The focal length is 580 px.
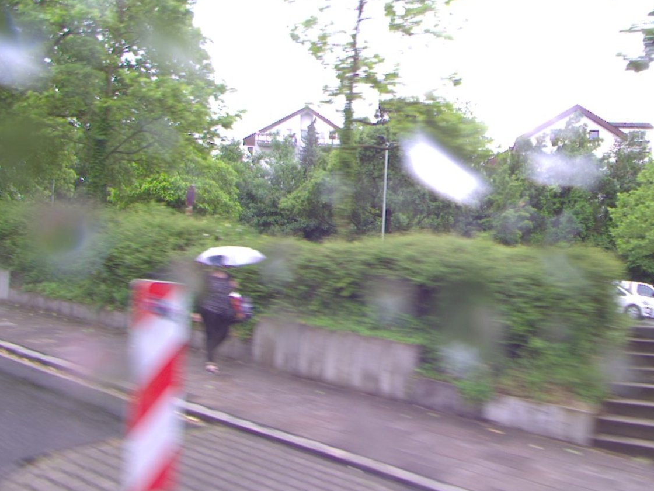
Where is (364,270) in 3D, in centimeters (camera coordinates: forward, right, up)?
(827, 55, -34)

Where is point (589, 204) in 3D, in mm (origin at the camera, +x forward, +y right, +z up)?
(57185, 27194, 4202)

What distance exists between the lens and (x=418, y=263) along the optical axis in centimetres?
790

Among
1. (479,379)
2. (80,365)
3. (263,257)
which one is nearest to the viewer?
(479,379)

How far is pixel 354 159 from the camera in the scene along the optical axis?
1061 centimetres

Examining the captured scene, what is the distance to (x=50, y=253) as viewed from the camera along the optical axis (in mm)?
14195

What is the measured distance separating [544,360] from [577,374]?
0.43 metres

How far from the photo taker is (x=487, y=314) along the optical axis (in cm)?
694

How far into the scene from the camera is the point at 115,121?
1674 cm

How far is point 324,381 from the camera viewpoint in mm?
8051

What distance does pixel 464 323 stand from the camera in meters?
7.15

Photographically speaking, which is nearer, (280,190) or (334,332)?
(334,332)

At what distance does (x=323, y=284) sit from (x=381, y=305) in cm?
125

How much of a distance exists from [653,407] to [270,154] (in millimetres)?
70987

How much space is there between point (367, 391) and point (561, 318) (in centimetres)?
270

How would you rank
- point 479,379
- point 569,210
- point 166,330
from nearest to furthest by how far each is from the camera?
point 166,330, point 479,379, point 569,210

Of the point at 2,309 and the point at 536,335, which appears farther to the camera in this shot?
the point at 2,309

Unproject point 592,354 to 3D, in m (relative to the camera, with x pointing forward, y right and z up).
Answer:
(6.89, 3.38, -1.33)

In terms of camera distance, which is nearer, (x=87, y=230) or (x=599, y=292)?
(x=599, y=292)

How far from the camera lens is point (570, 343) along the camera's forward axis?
695 cm

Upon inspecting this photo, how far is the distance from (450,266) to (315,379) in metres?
2.47

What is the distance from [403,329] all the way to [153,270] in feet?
18.6

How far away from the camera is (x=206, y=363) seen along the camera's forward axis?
8.62 m
